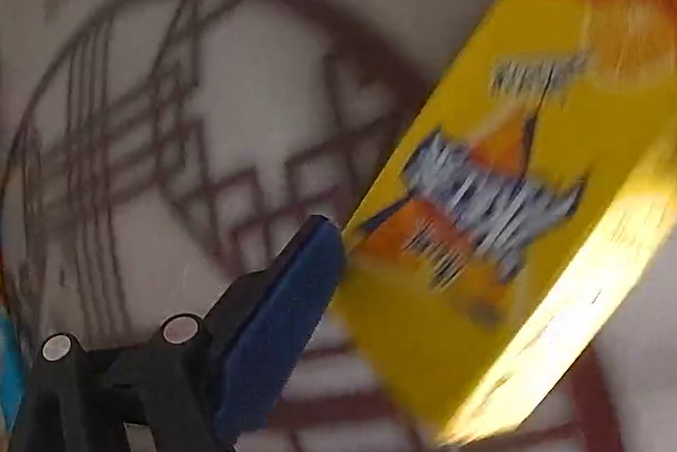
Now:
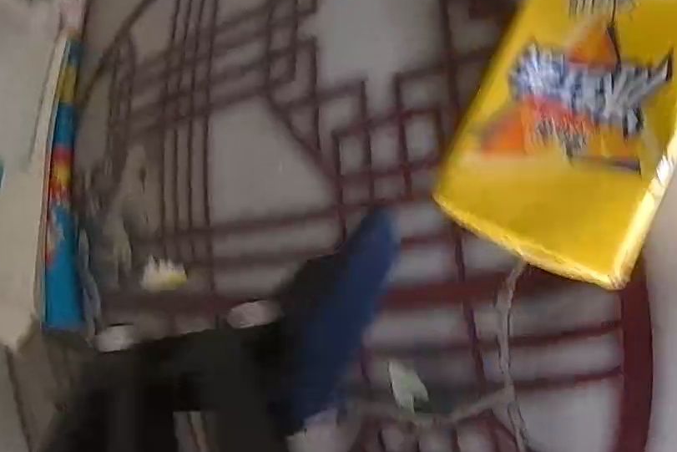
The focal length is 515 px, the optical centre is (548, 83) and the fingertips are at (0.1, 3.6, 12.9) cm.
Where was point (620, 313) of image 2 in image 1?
[578, 415]
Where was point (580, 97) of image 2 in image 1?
[468, 214]
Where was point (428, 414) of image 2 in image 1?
out of view
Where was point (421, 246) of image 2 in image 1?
[340, 356]
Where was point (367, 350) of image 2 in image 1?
out of view
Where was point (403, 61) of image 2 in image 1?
[293, 140]
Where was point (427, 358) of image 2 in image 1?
out of view
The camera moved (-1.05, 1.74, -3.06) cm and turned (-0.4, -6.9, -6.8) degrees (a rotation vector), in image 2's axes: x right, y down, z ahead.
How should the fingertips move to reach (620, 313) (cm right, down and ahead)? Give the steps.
In image 1: (578, 415)
Lens distortion: too large to triangulate
Depth: about 14.8 cm
Right of the camera: about 2.3 cm
Down from the camera: about 7.2 cm
Offset = (right, down, depth) - fingertips = (2.3, 7.2, 14.8) - (0.1, 3.6, 12.9) = (2.2, 3.6, 1.9) cm
Between the fingers? no
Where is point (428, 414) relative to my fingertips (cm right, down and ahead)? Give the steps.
In image 1: out of view, so can't triangulate
Depth: about 15.0 cm
Right of the camera: about -4.2 cm
Down from the camera: about 11.6 cm
Offset = (right, down, depth) - fingertips = (-4.2, 11.6, 15.0) - (0.1, 3.6, 12.9) = (-4.3, 8.0, 2.1) cm
Between the fingers? no
